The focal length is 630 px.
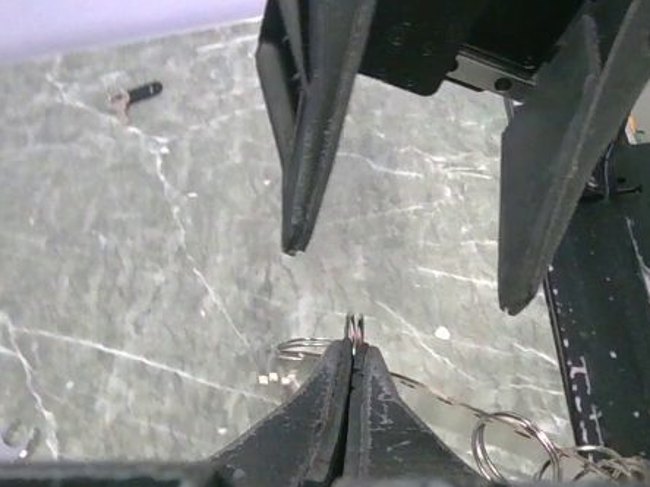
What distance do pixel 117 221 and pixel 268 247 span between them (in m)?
0.149

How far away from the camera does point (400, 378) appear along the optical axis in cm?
40.9

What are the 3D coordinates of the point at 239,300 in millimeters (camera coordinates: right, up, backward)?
(-64, -44, -484)

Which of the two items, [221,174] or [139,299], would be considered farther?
[221,174]

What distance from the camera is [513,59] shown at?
0.692 ft

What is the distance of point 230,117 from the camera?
24.65 inches

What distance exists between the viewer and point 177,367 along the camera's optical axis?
1.507ft

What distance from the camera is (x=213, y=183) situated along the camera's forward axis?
0.572 meters

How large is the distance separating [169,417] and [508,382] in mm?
230

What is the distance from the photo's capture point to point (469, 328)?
42.2 centimetres

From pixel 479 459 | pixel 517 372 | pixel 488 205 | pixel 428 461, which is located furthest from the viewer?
pixel 488 205

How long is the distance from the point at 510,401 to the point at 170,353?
9.63 inches

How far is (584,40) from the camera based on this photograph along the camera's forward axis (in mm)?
168

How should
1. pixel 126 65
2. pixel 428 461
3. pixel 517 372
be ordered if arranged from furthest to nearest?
pixel 126 65
pixel 517 372
pixel 428 461

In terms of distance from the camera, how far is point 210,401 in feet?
1.429

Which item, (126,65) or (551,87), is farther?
(126,65)

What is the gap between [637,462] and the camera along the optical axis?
1.108 feet

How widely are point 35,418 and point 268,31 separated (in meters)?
0.377

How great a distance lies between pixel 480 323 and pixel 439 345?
0.032 metres

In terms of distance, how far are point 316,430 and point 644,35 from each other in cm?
13.1

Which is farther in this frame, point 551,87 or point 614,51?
point 551,87

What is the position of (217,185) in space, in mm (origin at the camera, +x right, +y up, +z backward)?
(-93, 51, -570)

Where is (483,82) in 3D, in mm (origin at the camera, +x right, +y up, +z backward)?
(54, 55, -214)
